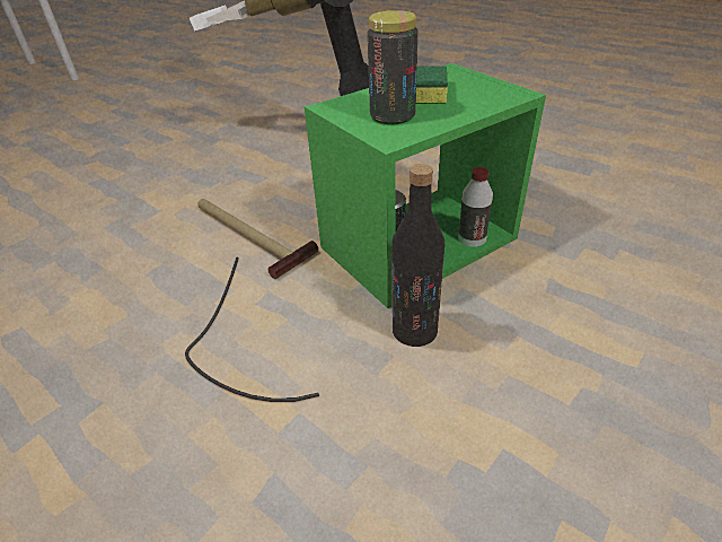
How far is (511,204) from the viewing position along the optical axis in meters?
0.961

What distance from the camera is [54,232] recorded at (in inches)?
43.37

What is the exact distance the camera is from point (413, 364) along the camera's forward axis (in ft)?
2.530

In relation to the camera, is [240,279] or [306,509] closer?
[306,509]

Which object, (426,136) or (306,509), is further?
(426,136)

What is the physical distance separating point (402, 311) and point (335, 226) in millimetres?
239

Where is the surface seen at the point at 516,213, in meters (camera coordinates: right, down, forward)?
(0.304, -0.112, 0.961)

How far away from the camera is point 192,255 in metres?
1.012

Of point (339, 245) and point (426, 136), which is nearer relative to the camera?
point (426, 136)

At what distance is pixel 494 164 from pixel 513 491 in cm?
59.7

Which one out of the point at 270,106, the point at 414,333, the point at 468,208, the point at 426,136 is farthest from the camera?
the point at 270,106

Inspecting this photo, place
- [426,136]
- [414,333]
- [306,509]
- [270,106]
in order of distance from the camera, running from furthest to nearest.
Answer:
[270,106]
[414,333]
[426,136]
[306,509]

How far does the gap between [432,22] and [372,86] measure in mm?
1903

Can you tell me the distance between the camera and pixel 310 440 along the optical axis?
0.676 meters

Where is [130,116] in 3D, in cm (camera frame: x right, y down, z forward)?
(-75.5, -50.4, 160.4)

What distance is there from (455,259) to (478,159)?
0.213 meters

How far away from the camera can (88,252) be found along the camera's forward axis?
1037 mm

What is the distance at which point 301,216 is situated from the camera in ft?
3.636

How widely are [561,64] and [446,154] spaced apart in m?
1.063

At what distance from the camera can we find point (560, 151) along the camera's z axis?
50.84 inches

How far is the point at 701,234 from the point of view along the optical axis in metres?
0.995

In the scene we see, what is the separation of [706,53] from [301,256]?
1840 millimetres

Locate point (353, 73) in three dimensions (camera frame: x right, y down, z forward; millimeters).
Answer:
(-17, -455, 1134)
